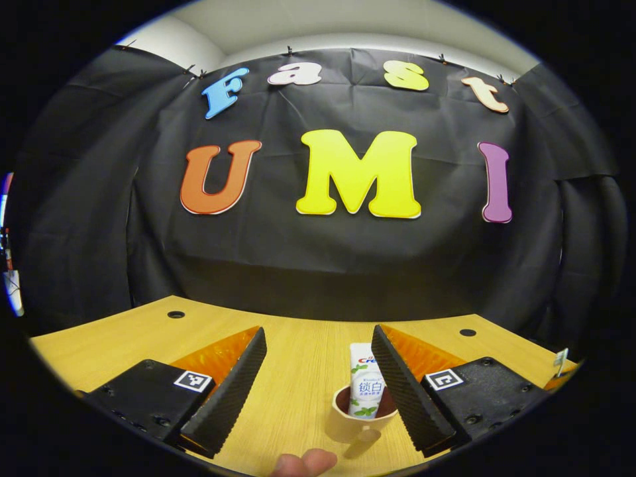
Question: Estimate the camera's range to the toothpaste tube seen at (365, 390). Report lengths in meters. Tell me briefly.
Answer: The toothpaste tube seen at (365, 390) sits about 0.161 metres away.

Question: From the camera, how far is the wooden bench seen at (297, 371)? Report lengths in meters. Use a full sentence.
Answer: The camera is 0.302 metres from the wooden bench seen at (297, 371).

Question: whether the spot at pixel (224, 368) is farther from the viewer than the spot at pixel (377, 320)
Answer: no

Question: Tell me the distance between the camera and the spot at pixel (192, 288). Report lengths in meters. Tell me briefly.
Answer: About 0.588 metres from the camera.

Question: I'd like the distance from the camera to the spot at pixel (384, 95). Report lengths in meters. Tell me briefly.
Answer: The spot at pixel (384, 95) sits about 0.557 metres away.

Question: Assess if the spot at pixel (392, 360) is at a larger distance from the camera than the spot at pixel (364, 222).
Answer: no

